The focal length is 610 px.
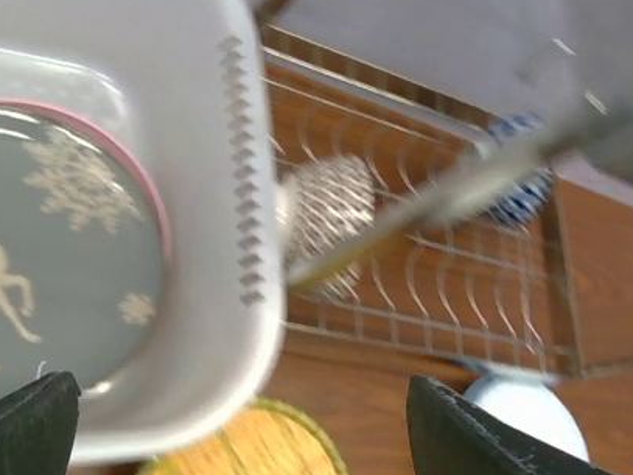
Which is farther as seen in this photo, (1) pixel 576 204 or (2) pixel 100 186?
(1) pixel 576 204

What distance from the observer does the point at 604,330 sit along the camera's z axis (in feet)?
2.618

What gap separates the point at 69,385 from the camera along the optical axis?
135 mm

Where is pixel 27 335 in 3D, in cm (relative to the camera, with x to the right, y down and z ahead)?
(-18.6, 6.3, 37.4)

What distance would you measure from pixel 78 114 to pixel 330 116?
242mm

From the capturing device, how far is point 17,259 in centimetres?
39.1

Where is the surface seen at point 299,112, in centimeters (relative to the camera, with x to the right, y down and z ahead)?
(-1.7, -11.9, 59.5)

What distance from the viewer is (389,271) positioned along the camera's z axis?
1.990ft

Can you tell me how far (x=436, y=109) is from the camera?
2.243 feet

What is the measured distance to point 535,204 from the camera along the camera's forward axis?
59.5 centimetres

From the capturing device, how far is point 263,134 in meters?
0.398

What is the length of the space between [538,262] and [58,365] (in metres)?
0.522

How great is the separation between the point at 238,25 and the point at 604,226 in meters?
0.655

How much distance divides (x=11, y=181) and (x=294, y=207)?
0.651ft

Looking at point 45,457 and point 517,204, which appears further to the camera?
point 517,204

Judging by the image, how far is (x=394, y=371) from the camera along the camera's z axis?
584 millimetres

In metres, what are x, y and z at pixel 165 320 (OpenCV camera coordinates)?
(-0.112, 0.061, 0.440)

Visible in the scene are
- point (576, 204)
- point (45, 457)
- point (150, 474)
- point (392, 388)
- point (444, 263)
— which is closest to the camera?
point (45, 457)

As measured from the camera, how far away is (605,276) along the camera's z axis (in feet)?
2.748

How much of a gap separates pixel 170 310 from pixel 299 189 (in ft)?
0.427

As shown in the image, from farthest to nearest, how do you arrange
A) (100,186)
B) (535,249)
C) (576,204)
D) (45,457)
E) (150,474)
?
1. (576,204)
2. (535,249)
3. (100,186)
4. (150,474)
5. (45,457)

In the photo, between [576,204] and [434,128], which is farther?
[576,204]

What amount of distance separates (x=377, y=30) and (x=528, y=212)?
0.227 m
